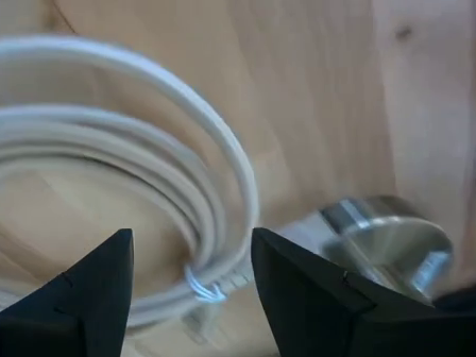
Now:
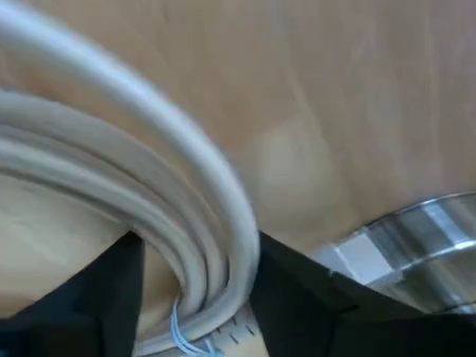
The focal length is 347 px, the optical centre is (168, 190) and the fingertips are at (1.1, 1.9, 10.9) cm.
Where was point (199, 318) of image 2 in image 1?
[208, 270]
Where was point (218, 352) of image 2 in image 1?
[222, 293]
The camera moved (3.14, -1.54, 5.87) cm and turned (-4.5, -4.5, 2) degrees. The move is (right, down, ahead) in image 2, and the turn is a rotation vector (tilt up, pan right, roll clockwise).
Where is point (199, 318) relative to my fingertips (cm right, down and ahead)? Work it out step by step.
In image 1: (208, 270)
Lens distortion: small
Corrected for the turn = (208, 270) rotated by (4.5, 4.5, -2) degrees = (237, 241)
Shift in y = 241 − 318 = -77 px
Pixels from centre = 241 − 190 = 51 px
Depth = (focal length × move down − pixels from centre × move ahead) / shift = (347 × (-1.54) − 51 × 5.87) / (-77) = (-534.38 − 299.37) / (-77) = -833.75 / (-77) = 10.8 cm
Right of the camera = (x − centre x) × depth / focal length = (199 − 168) × 10.8 / 347 = 1.0 cm
Down from the camera = (y − centre y) × depth / focal length = (318 − 190) × 10.8 / 347 = 4.0 cm
Offset = (right, down, depth) − fingertips = (1.0, 4.0, 10.8) − (1.1, 1.9, 10.9) = (-0.1, 2.1, -0.1) cm
Would closing now pinch that exact spot? no
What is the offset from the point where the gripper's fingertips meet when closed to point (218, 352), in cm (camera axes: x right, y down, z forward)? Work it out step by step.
In image 1: (222, 293)
Lens distortion: small
Corrected for the turn = (222, 293) rotated by (4.5, 4.5, -2) degrees = (252, 263)
Shift in y = 263 − 352 = -89 px
Pixels from centre = 263 − 190 = 73 px
Depth = (focal length × move down − pixels from centre × move ahead) / shift = (347 × (-1.54) − 73 × 5.87) / (-89) = (-534.38 − 428.51) / (-89) = -962.89 / (-89) = 10.8 cm
Right of the camera = (x − centre x) × depth / focal length = (218 − 168) × 10.8 / 347 = 1.6 cm
Down from the camera = (y − centre y) × depth / focal length = (352 − 190) × 10.8 / 347 = 5.0 cm
Offset = (right, down, depth) − fingertips = (1.6, 5.0, 10.8) − (1.1, 1.9, 10.9) = (0.5, 3.1, -0.1) cm
Would closing now pinch that exact spot? no
